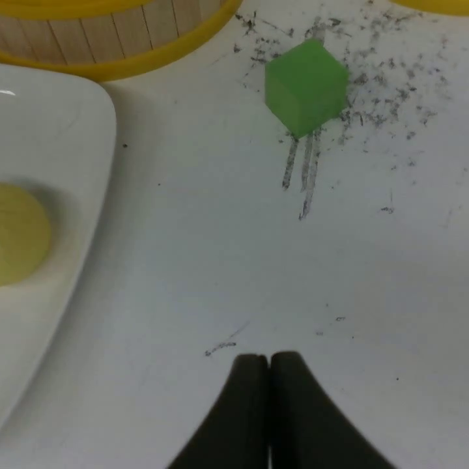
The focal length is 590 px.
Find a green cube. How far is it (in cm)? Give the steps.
Pixel: (305, 77)
Endpoints: (270, 109), (341, 65)
Span in pixels = √((341 - 270)² + (109 - 65)²) = 84 px
True span ≈ 4.7 cm
Depth = focal length · true span / span in pixels = 590 · 4.7 / 84 = 33.0 cm
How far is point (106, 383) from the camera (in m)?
0.289
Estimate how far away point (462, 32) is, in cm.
37.8
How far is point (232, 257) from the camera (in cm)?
31.6
